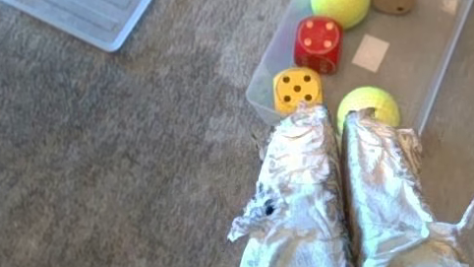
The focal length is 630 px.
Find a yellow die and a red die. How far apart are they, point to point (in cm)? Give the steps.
Yellow die: pixel (295, 85), depth ≈ 68.2 cm
Red die: pixel (317, 43), depth ≈ 69.3 cm
Offset across the image ≈ 5.3 cm
Depth offset = 69.3 - 68.2 = 1.1 cm
Total distance = √(offset across the image² + depth offset²) = √(5.3² + 1.1²) = 5.4 cm
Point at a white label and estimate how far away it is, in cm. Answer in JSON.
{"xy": [370, 55], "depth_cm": 74.0}
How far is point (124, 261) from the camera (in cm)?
69.0
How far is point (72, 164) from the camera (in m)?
0.725
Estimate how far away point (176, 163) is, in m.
0.719
